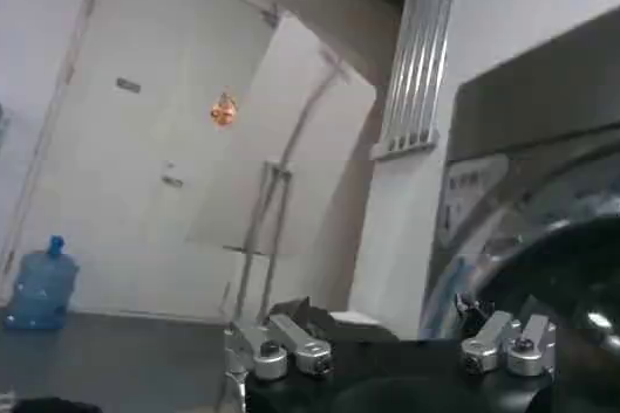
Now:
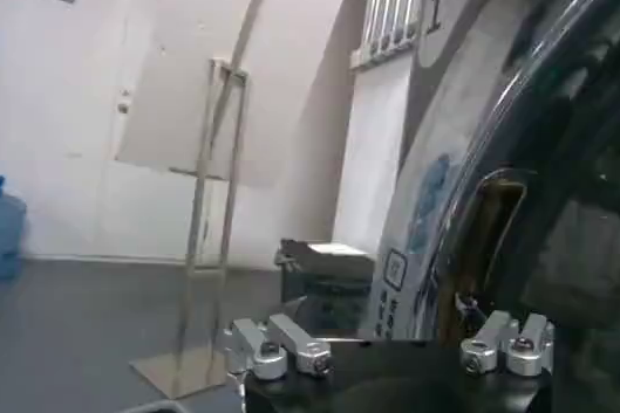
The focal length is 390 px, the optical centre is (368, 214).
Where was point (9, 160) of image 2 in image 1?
[69, 224]
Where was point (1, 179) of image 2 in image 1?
[61, 240]
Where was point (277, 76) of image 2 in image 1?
[313, 172]
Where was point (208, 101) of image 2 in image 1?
[259, 193]
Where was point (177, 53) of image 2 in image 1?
[241, 158]
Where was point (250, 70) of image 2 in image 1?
[294, 169]
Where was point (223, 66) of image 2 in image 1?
[273, 166]
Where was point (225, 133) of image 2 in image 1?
[269, 218]
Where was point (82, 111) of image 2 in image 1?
[132, 181]
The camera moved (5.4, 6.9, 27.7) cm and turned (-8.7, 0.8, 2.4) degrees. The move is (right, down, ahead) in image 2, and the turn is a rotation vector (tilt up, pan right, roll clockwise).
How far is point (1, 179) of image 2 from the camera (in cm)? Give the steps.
Same point in image 1: (61, 240)
Lens distortion: small
Without the rotation = (61, 240) rotated by (8.7, -0.8, -2.4) degrees = (53, 194)
Shift in x = 53 - 1 = 52 px
Pixels from centre = 53 - 368 = -315 px
Depth = (focal length * move right - pixels from centre * move ahead) / shift = (390 * 5.4 - (-315) * 27.7) / 52 = (2106 - (-8725.5)) / 52 = 10831.5 / 52 = 208.3 cm
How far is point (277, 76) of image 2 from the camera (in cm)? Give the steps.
Same point in image 1: (313, 172)
Lens distortion: small
Without the rotation = (313, 172) rotated by (8.7, -0.8, -2.4) degrees = (303, 113)
Shift in y = 113 - 76 = 37 px
Pixels from centre = 113 - 214 = -101 px
Depth = (focal length * move down - pixels from centre * move ahead) / shift = (390 * 6.9 - (-101) * 27.7) / 37 = (2691 - (-2797.7)) / 37 = 5488.7 / 37 = 148.3 cm
